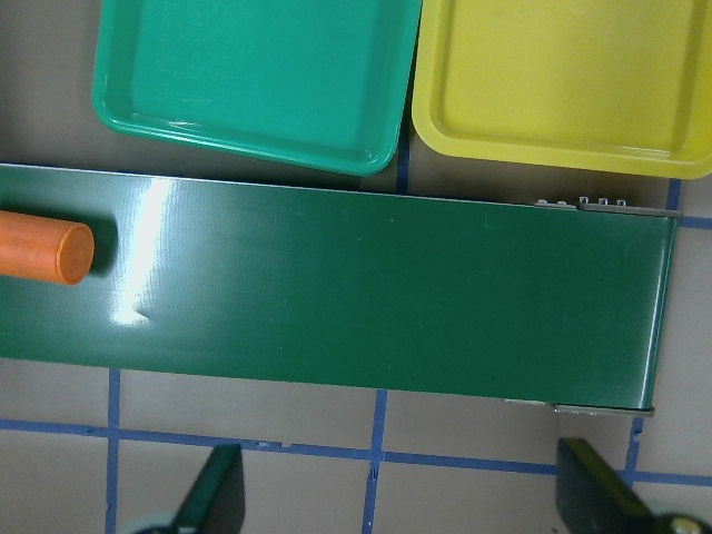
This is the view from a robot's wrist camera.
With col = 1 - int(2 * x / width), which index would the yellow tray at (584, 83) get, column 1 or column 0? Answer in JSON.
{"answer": "column 0"}
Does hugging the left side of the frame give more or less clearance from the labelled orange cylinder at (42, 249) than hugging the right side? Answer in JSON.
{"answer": "less"}
